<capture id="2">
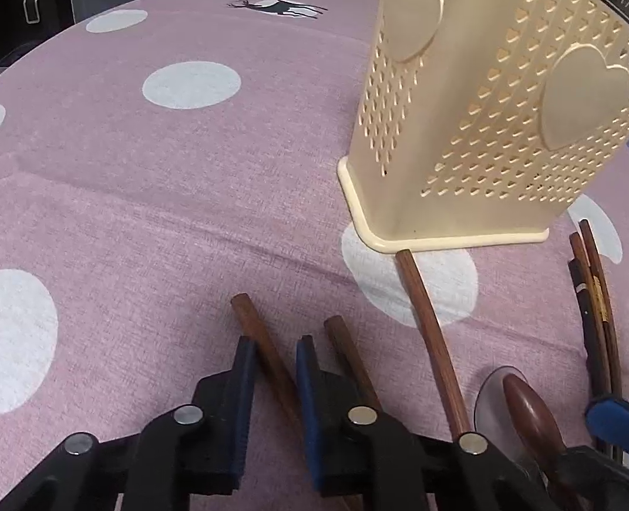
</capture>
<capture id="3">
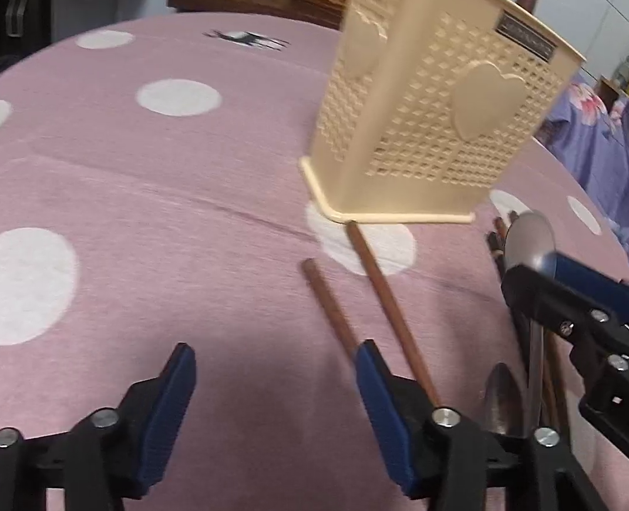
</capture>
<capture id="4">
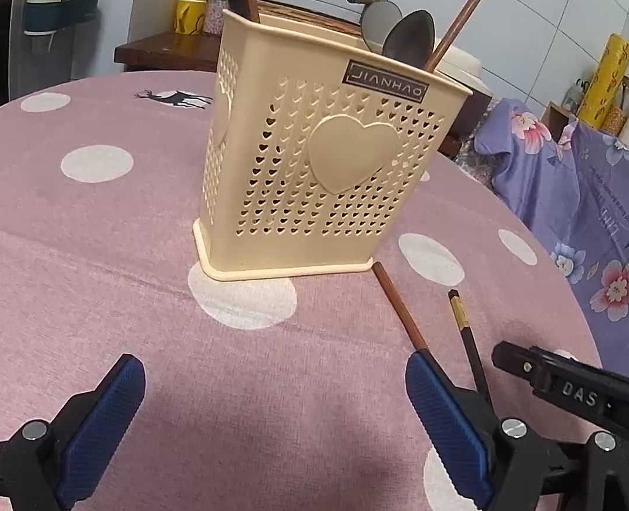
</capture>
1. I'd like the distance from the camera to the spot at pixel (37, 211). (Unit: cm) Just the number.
20.9
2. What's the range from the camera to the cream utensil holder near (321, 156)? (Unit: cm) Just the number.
18.4
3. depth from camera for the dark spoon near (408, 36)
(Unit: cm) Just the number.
19.9
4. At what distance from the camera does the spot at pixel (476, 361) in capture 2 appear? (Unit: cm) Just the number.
14.2
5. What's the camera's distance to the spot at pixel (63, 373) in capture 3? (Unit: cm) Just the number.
11.3
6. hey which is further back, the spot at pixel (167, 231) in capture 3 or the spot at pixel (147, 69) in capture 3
spot at pixel (147, 69) in capture 3
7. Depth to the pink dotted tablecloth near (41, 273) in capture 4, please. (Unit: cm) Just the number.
17.7
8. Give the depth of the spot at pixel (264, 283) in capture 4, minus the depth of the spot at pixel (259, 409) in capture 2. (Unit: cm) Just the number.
11.7
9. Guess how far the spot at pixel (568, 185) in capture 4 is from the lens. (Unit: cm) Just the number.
76.0
